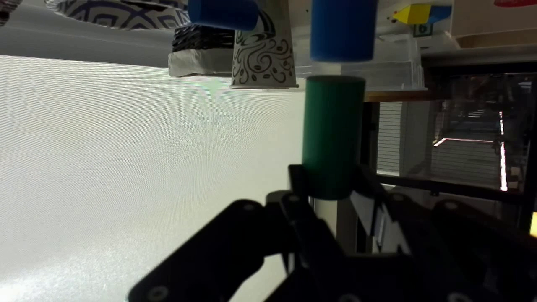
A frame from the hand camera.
Query: Tell me how wide the green block @ [333, 130] is. Measure in millimeters.
Result: 28 mm
Query: Find the distance between the green block @ [333, 130] and the camera. Measure in millimeters.
Result: 143 mm
Query: Along its longest axis, how long is the green block @ [333, 130], in millimeters?
Result: 60 mm
Query: Estimate the camera's range to the blue block @ [342, 31]. Measure in millimeters.
Result: 133 mm
